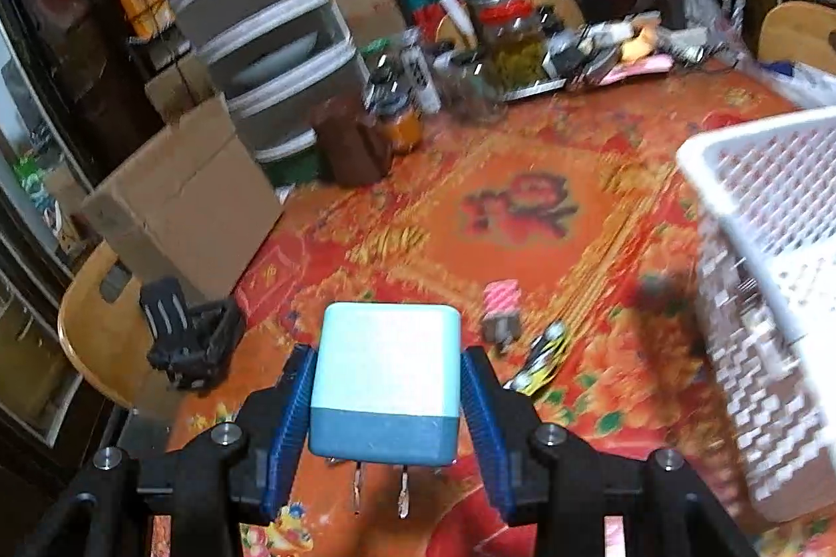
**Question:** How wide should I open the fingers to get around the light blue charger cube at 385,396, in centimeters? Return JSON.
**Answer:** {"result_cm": 3.7}

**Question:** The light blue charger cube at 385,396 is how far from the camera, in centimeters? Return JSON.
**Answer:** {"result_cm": 9.8}

